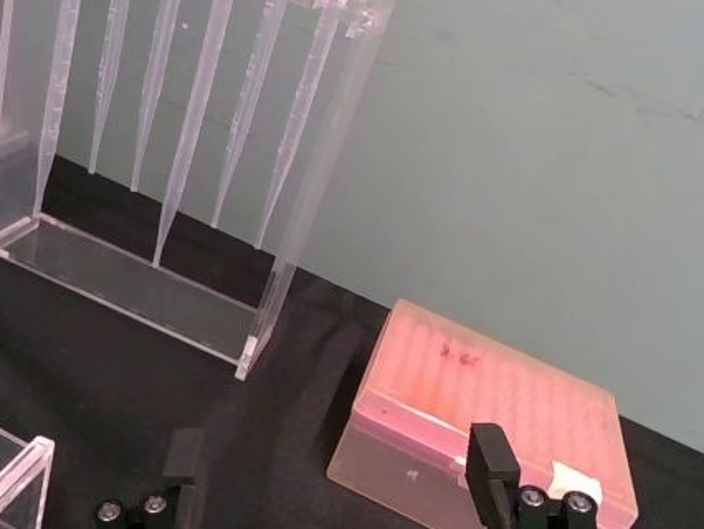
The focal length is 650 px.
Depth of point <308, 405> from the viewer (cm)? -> ~32.5 cm
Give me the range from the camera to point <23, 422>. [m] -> ~0.257 m
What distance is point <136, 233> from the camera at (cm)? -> ~39.1 cm
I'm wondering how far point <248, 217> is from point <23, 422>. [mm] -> ~529 mm
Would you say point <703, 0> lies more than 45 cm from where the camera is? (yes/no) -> Yes
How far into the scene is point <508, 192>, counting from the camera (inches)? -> ~26.7 in
